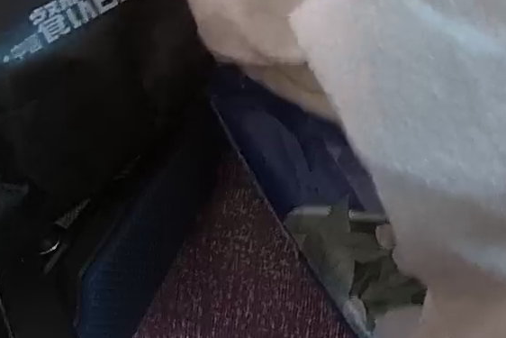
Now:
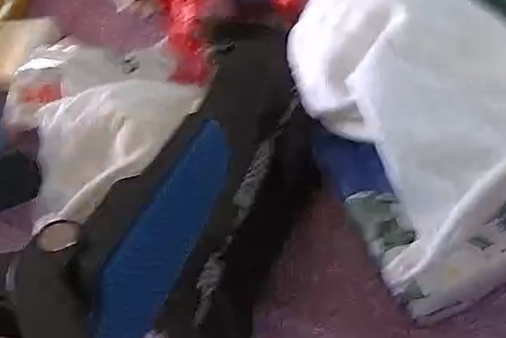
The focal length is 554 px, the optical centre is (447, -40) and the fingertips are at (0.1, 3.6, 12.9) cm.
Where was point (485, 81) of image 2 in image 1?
out of view
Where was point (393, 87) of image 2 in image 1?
[394, 55]
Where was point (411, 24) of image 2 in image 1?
out of view
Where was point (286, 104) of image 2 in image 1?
[157, 16]
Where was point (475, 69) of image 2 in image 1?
out of view
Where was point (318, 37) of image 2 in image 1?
out of view
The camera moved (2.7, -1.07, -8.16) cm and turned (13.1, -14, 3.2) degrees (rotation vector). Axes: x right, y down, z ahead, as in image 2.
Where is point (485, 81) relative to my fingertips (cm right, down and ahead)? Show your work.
Same point in image 1: out of view, so can't triangulate
Depth by eye ≈ 14.3 cm
Right of the camera = (x − centre x) × depth ÷ focal length = (485 − 447) × 14.3 ÷ 554 = 1.0 cm
Down from the camera = (y − centre y) × depth ÷ focal length = (81 − (-40)) × 14.3 ÷ 554 = 3.1 cm
Offset = (right, down, depth) − fingertips = (1.0, 3.1, 14.3) − (0.1, 3.6, 12.9) = (0.9, -0.5, 1.4) cm
Between the fingers? maybe
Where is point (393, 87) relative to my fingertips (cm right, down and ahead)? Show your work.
Same point in image 1: (394, 55)
Lens distortion: small
With the camera's turn undone = (394, 55) rotated by (-13.1, 14, -3.2) degrees = (541, 194)
Disparity in x = 541 − 393 = 148 px
Pixels from centre = 541 − 447 = 94 px
Depth = (focal length × move right − pixels from centre × move ahead) ÷ disparity = (554 × 2.7 − 94 × (-8.16)) ÷ 148 = (1495.8 − (-767.04)) ÷ 148 = 2262.84 ÷ 148 = 15.3 cm
Right of the camera = (x − centre x) × depth ÷ focal length = (393 − 447) × 15.3 ÷ 554 = -1.5 cm
Down from the camera = (y − centre y) × depth ÷ focal length = (87 − (-40)) × 15.3 ÷ 554 = 3.5 cm
Offset = (right, down, depth) − fingertips = (-1.5, 3.5, 15.3) − (0.1, 3.6, 12.9) = (-1.6, -0.1, 2.4) cm
Between the fingers? no
